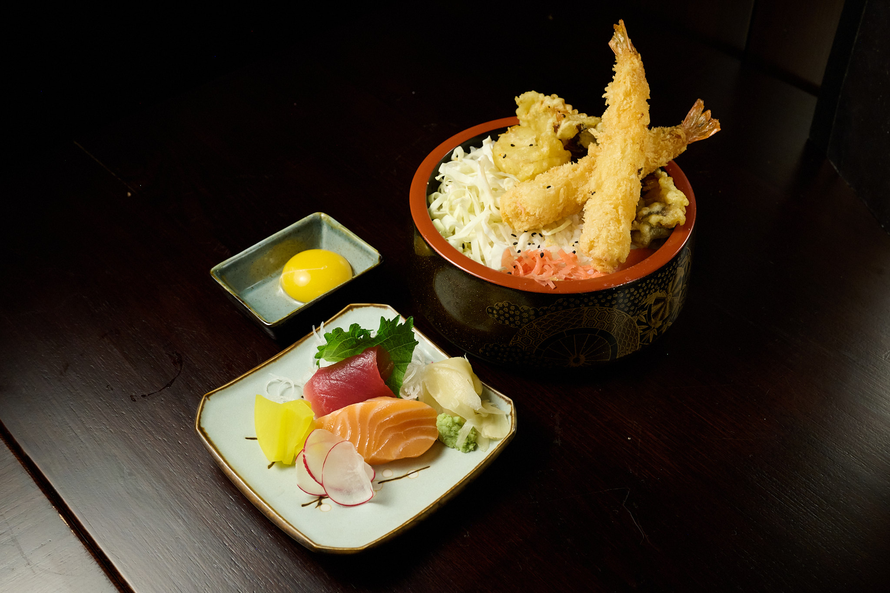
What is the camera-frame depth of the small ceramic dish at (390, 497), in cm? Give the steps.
Opposite edges: (274, 523), (492, 388)
True size across the view ≈ 14.9 cm
Apparent size = √((492 − 274)² + (523 − 388)²) = 256 px
Focal length ≈ 1090 px
Depth = focal length × true size / apparent size = 1090 × 14.9 / 256 = 63.4 cm
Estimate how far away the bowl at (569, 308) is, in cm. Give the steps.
Opposite edges: (412, 241), (694, 241)
True size across the view ≈ 18.4 cm
Apparent size = 694 − 412 = 282 px
Depth = focal length × true size / apparent size = 1090 × 18.4 / 282 = 71.1 cm
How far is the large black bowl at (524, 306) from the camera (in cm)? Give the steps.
Opposite edges: (411, 241), (694, 241)
True size across the view ≈ 18.5 cm
Apparent size = 694 − 411 = 283 px
Depth = focal length × true size / apparent size = 1090 × 18.5 / 283 = 71.3 cm
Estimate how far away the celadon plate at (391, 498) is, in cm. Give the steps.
Opposite edges: (293, 538), (493, 388)
True size across the view ≈ 14.5 cm
Apparent size = √((493 − 293)² + (538 − 388)²) = 250 px
Depth = focal length × true size / apparent size = 1090 × 14.5 / 250 = 63.2 cm
